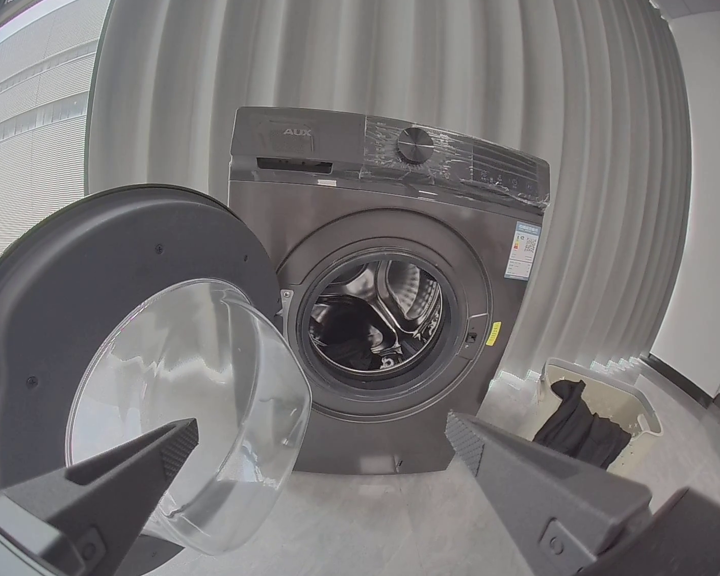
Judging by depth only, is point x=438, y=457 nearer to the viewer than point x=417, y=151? No.
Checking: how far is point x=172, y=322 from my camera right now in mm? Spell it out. One hundred eighty-seven millimetres.
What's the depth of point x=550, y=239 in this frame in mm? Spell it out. One thousand forty-seven millimetres.
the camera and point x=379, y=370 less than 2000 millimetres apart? Yes.
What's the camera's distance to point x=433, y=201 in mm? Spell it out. Four hundred thirty-three millimetres.
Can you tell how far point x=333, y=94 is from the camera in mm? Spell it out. Seven hundred seventeen millimetres.
